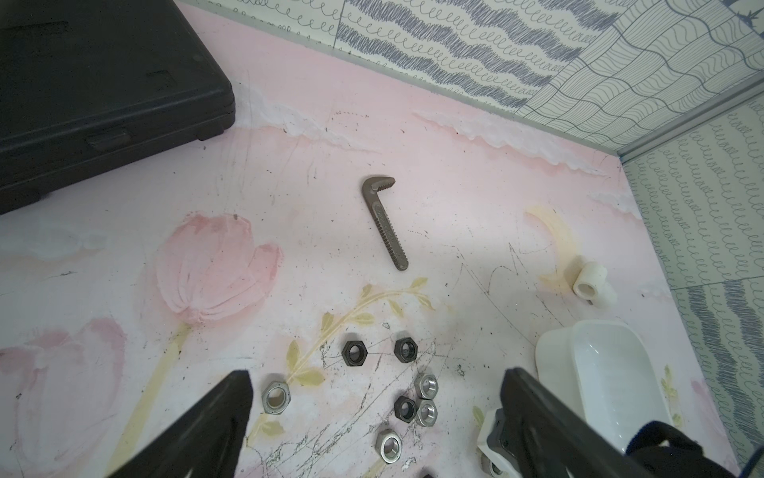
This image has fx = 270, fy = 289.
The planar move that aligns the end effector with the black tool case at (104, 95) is 25.6 cm left and 8.4 cm up.
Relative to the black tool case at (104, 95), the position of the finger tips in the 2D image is lower.
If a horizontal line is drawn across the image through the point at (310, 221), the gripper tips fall below it.
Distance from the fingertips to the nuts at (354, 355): 23.7 cm.
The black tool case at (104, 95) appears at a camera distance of 24.9 cm.
